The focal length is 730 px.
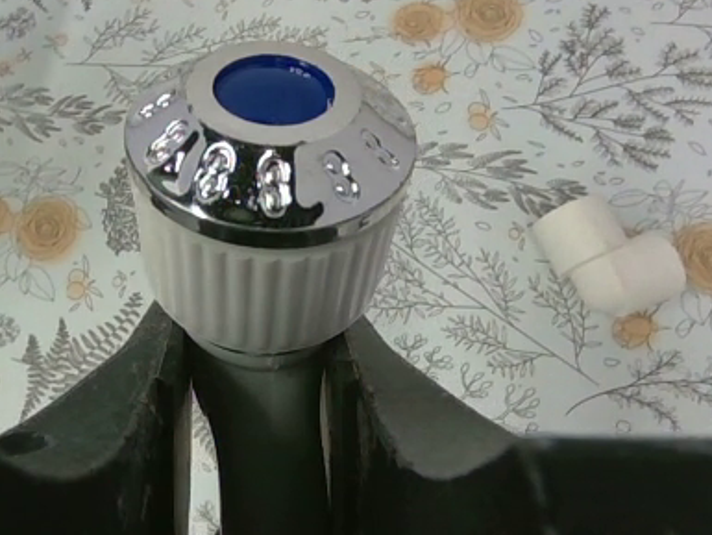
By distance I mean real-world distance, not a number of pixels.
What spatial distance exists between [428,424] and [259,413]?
41 mm

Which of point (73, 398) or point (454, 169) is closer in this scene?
point (73, 398)

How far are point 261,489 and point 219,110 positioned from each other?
0.220 ft

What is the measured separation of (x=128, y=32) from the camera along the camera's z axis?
0.436 meters

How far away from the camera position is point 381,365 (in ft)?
0.338

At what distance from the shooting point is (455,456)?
0.233 ft

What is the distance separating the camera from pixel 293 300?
9.4cm

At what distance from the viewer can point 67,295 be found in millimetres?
391

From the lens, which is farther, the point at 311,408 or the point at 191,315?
the point at 311,408

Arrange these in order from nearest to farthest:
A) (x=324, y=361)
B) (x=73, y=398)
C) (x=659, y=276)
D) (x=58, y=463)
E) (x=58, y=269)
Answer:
(x=58, y=463) < (x=73, y=398) < (x=324, y=361) < (x=659, y=276) < (x=58, y=269)

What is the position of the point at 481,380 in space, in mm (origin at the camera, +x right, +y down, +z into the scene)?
(62, 56, 375)

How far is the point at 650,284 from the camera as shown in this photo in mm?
355

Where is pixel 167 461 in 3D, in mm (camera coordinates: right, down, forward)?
(-23, 24, 88)

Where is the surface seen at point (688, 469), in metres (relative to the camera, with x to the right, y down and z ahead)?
(0.016, 0.009, 0.037)

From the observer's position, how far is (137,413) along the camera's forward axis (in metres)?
0.084

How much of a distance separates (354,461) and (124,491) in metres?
0.031

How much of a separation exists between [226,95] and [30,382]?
13.39 inches

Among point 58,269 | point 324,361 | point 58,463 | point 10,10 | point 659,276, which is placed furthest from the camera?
point 10,10

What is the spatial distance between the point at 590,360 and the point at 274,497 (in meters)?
0.284

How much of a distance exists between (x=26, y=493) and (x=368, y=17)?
0.424 metres

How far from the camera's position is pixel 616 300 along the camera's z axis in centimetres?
35.7

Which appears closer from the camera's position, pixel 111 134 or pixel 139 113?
pixel 139 113

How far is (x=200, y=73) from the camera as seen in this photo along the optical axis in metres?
0.092
